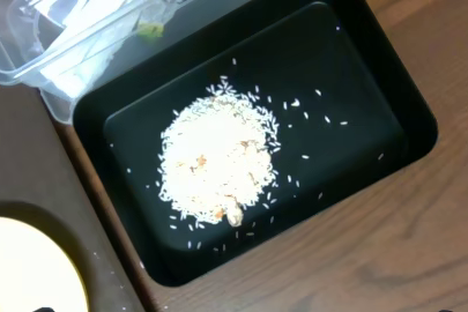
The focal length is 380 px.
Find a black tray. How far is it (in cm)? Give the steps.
Location: (306, 46)
Edges: (112, 199), (392, 49)
Size in the image = sqrt((392 - 112)**2 + (199 - 49)**2) = 318 px
Real size ~ 27.7 cm
Distance from the camera = focal length * real size / size in the image = 380 * 27.7 / 318 = 33.1 cm
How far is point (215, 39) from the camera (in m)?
0.344
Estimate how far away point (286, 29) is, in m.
0.354
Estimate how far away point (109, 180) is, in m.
0.343
